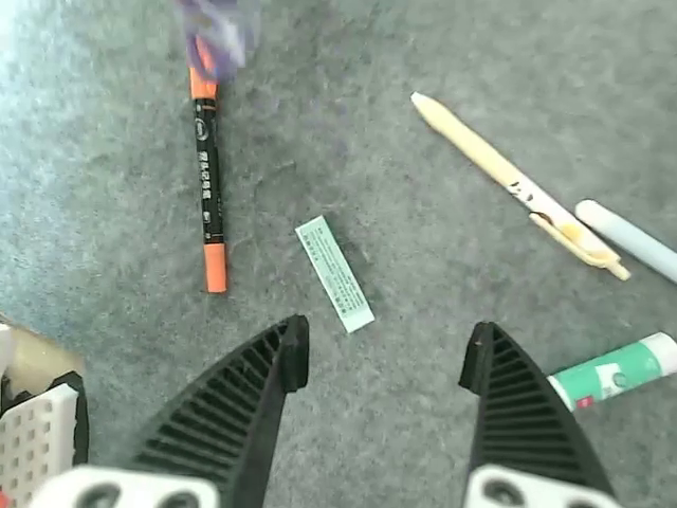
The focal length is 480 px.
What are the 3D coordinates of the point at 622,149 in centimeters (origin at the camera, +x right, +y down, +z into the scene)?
(14.4, -5.5, 25.2)

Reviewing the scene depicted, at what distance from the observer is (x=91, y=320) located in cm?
25.4

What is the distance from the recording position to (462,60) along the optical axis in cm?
25.2

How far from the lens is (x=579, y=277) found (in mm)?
252

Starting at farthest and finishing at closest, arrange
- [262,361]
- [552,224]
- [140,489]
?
[552,224], [262,361], [140,489]

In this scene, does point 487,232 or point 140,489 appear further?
point 487,232

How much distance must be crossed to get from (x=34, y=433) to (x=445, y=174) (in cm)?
25.1

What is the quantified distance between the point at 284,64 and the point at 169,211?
0.322ft

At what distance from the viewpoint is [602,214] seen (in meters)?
0.243

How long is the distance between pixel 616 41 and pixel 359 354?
8.41 inches

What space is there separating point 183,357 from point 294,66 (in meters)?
0.165

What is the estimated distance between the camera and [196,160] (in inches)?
9.94

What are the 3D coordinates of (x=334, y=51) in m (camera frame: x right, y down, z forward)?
(-0.007, -0.107, 0.252)

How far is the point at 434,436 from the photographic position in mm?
254

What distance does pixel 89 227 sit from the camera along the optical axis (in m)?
0.253

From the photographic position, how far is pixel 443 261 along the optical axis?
0.252m

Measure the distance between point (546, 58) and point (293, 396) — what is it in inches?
8.76

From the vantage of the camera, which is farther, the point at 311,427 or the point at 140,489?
the point at 311,427

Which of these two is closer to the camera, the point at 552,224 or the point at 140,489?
the point at 140,489

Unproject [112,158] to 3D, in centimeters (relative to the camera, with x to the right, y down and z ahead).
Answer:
(-12.4, -5.1, 25.2)

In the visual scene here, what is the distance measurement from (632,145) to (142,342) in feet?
0.914

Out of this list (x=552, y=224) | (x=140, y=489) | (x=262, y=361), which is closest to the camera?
(x=140, y=489)

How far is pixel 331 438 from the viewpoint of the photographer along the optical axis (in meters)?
0.254
